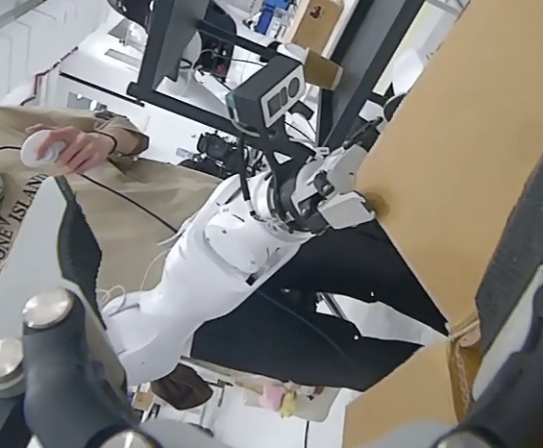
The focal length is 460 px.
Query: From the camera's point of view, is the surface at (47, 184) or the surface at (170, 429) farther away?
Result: surface at (47, 184)
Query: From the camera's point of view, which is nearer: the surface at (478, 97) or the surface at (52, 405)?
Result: surface at (52, 405)
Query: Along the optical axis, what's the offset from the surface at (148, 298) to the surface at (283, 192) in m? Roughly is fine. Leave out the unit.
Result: -0.22
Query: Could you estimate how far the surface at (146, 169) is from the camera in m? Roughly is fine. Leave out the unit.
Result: 0.92
